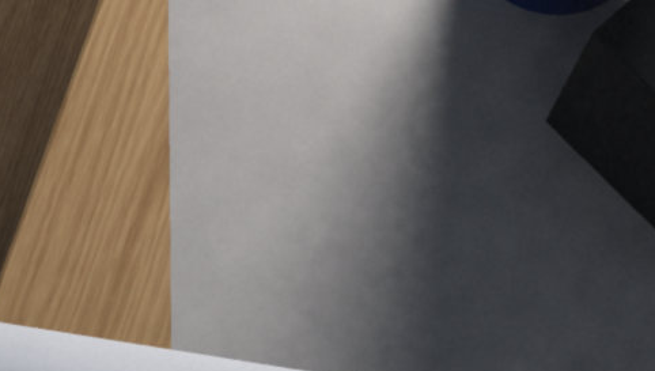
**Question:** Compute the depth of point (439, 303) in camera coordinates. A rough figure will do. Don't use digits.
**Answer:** seven hundred fourteen millimetres

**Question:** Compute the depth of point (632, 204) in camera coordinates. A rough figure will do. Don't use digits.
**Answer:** seven hundred twenty-eight millimetres

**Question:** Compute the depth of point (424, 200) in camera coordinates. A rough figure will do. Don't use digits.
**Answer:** seven hundred twenty-six millimetres

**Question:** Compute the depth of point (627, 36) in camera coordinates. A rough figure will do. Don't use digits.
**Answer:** six hundred forty-nine millimetres

